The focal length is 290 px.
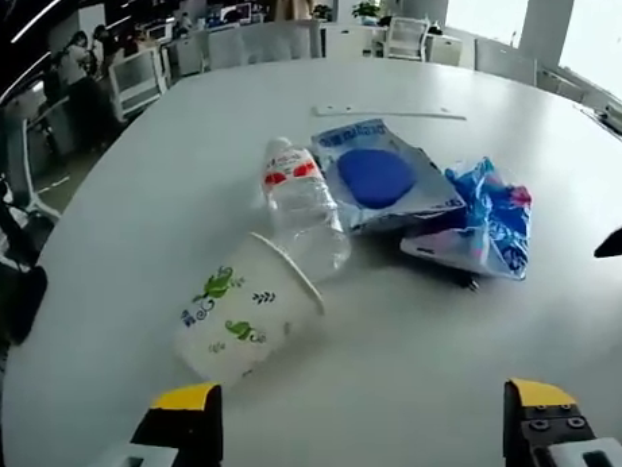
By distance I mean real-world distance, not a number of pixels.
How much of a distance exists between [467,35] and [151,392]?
440.5 cm

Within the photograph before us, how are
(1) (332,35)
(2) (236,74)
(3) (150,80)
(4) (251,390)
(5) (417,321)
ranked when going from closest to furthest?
1. (4) (251,390)
2. (5) (417,321)
3. (2) (236,74)
4. (3) (150,80)
5. (1) (332,35)

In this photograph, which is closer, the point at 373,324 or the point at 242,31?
the point at 373,324

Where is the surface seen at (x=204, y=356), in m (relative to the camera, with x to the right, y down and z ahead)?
(-0.058, 0.062, 0.133)

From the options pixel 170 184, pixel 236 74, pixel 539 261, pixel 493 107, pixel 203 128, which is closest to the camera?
pixel 539 261

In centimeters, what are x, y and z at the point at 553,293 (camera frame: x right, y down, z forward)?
(22.1, 5.1, 18.8)

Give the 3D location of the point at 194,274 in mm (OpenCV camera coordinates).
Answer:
(-104, 33, 236)

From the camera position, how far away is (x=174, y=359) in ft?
0.59

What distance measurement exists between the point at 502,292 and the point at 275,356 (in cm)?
19.0

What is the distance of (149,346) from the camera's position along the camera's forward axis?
189 millimetres

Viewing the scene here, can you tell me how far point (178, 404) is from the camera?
83mm

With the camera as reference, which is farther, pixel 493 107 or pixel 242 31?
pixel 242 31

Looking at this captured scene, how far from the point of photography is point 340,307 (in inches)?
8.03

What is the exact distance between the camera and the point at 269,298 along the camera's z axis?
0.489ft

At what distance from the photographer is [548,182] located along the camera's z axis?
1.044 ft

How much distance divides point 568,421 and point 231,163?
1.299ft

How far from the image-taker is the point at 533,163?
357 mm

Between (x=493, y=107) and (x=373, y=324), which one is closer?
(x=373, y=324)

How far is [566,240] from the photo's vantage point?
0.23m

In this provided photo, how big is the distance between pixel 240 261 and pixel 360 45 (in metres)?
3.33

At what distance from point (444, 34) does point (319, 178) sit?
4.66 metres

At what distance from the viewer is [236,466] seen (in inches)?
5.03

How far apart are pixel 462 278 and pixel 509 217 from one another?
75mm
